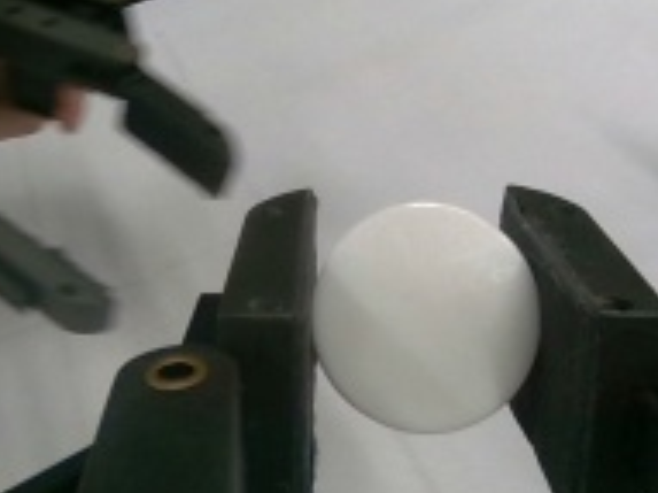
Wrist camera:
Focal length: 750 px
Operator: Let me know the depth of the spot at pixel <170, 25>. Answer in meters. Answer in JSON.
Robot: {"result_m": 0.453}
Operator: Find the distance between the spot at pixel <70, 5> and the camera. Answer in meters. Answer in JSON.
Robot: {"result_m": 0.221}
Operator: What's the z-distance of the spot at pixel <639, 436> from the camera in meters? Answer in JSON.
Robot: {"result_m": 0.076}
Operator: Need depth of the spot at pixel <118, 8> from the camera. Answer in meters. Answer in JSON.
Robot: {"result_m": 0.225}
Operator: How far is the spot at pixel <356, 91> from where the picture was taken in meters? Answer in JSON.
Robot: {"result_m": 0.372}
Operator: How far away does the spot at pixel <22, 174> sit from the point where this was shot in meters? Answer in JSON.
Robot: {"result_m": 0.368}
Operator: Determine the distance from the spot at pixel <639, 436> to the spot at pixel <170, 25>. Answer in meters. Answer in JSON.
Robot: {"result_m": 0.427}
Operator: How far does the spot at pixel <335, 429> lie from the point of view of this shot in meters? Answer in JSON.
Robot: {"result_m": 0.241}
